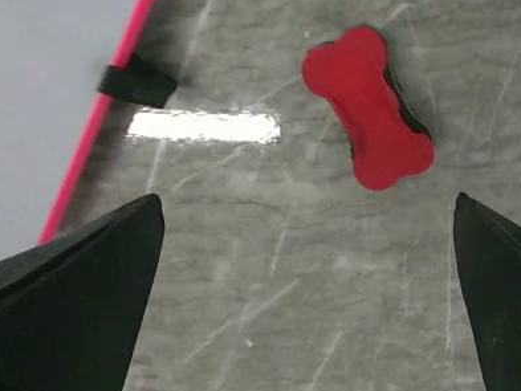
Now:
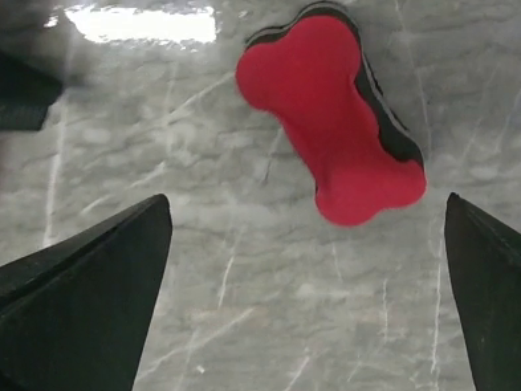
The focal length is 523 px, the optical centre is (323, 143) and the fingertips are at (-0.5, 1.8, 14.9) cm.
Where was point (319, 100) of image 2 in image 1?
[359, 85]
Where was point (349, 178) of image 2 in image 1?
[378, 145]
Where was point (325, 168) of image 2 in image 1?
[361, 138]
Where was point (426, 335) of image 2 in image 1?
[440, 311]
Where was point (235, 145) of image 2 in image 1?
[294, 132]
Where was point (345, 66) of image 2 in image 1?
[377, 62]
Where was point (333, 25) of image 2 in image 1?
[369, 33]
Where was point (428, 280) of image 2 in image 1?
[441, 254]
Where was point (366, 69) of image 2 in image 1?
[391, 72]
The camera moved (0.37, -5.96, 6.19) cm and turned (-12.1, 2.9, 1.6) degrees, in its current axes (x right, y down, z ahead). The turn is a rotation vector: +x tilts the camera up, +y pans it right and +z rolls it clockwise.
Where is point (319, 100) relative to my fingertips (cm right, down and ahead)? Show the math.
Match in image 1: (359, 85)
Lens distortion: small
With the camera's turn undone = (359, 85) rotated by (12.1, -2.9, -1.6) degrees = (330, -32)
Disparity in y = -32 - 100 = -132 px
Pixels from centre = -32 - 143 = -175 px
Depth = (focal length × move down - pixels from centre × move ahead) / disparity = (523 × (-5.96) - (-175) × 6.19) / (-132) = (-3117.08 - (-1083.25)) / (-132) = -2033.83 / (-132) = 15.4 cm
Right of the camera = (x - centre x) × depth / focal length = (319 - 323) × 15.4 / 523 = -0.1 cm
Down from the camera = (y - centre y) × depth / focal length = (100 - 143) × 15.4 / 523 = -1.3 cm
Offset = (right, down, depth) - fingertips = (-0.1, -1.3, 15.4) - (-0.5, 1.8, 14.9) = (0.4, -3.1, 0.5) cm
Between the fingers? no
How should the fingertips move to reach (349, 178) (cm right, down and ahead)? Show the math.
Match in image 1: (378, 145)
Lens distortion: small
With the camera's turn undone = (378, 145) rotated by (12.1, -2.9, -1.6) degrees = (351, 32)
Disparity in y = 32 - 178 = -146 px
Pixels from centre = 32 - 143 = -111 px
Depth = (focal length × move down - pixels from centre × move ahead) / disparity = (523 × (-5.96) - (-111) × 6.19) / (-146) = (-3117.08 - (-687.09)) / (-146) = -2429.99 / (-146) = 16.6 cm
Right of the camera = (x - centre x) × depth / focal length = (349 - 323) × 16.6 / 523 = 0.8 cm
Down from the camera = (y - centre y) × depth / focal length = (178 - 143) × 16.6 / 523 = 1.1 cm
Offset = (right, down, depth) - fingertips = (0.8, 1.1, 16.6) - (-0.5, 1.8, 14.9) = (1.3, -0.7, 1.7) cm
Between the fingers? no
